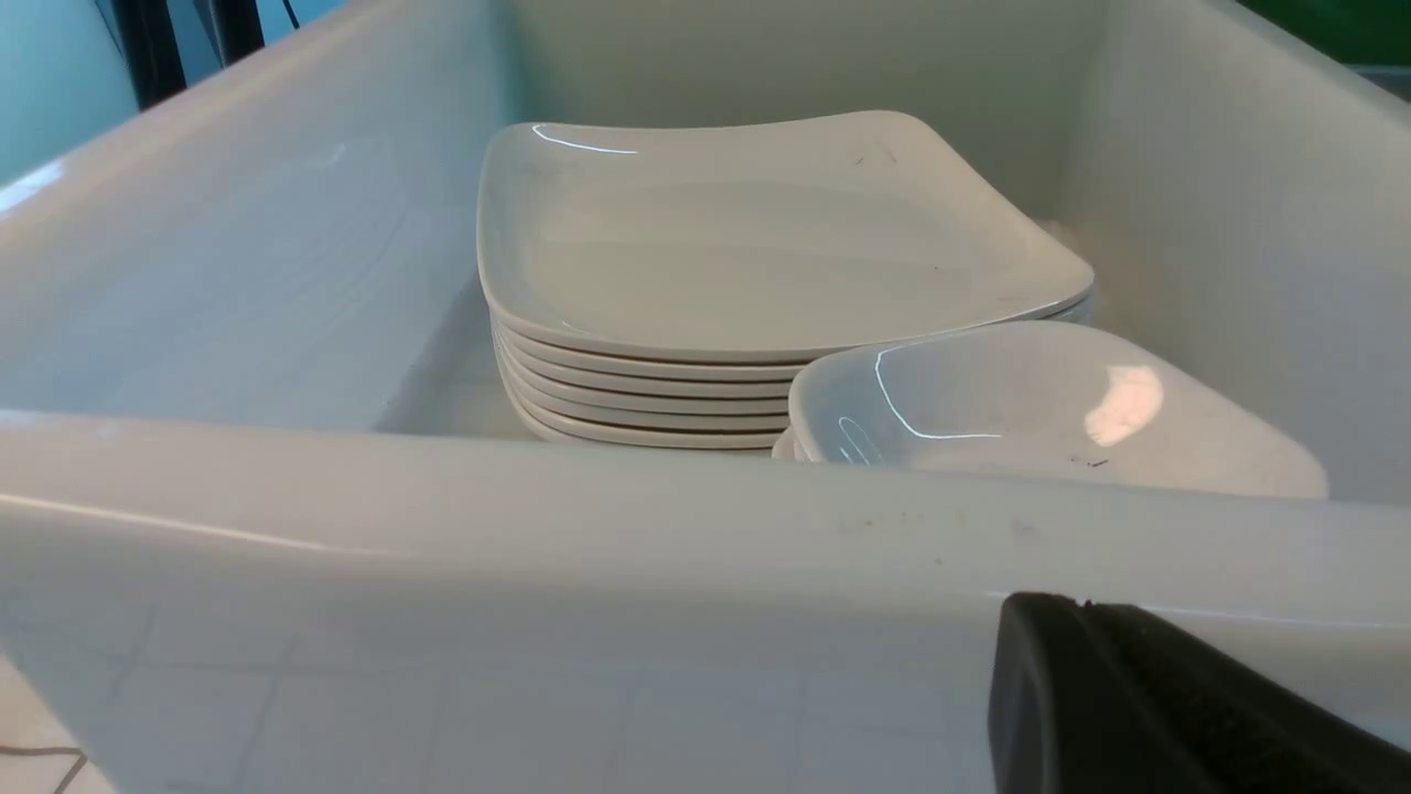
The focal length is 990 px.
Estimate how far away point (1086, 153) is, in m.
0.578
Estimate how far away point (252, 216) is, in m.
0.329
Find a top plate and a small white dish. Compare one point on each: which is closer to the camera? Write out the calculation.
Top plate: at (790, 240), depth ≈ 45.6 cm
Small white dish: at (1016, 398), depth ≈ 31.4 cm
Depths: 31.4 < 45.6
Closer to the camera: small white dish
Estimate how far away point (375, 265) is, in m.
0.420
